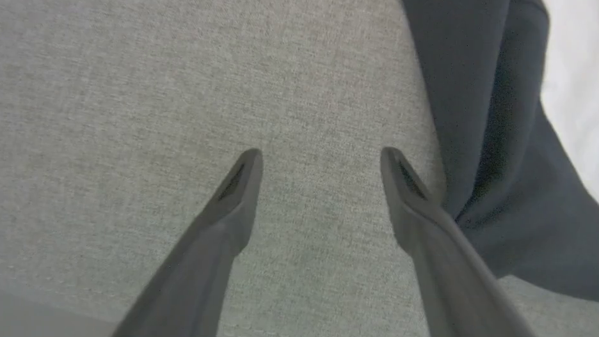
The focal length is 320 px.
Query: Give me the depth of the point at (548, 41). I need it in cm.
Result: 14.9
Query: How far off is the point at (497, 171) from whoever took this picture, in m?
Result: 0.152
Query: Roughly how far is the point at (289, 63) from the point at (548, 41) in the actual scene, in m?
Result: 0.134
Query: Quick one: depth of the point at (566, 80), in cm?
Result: 15.0
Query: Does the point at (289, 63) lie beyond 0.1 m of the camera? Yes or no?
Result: yes
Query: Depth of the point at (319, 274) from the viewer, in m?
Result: 0.152
